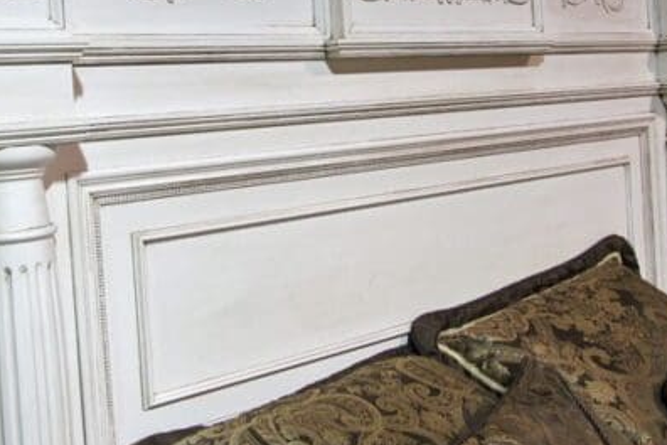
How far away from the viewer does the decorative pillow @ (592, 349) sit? Approximately 2.54 metres.
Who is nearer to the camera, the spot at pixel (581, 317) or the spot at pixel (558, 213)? The spot at pixel (581, 317).
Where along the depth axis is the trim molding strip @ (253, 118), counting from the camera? Approximately 2.38 metres.
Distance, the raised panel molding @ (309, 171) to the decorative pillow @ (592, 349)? Approximately 0.81 metres.
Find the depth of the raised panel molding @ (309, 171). Approximately 2.48 metres.
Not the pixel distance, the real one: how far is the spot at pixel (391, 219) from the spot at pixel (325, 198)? Approximately 0.22 metres.
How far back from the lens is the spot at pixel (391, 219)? Approximately 2.64 metres.
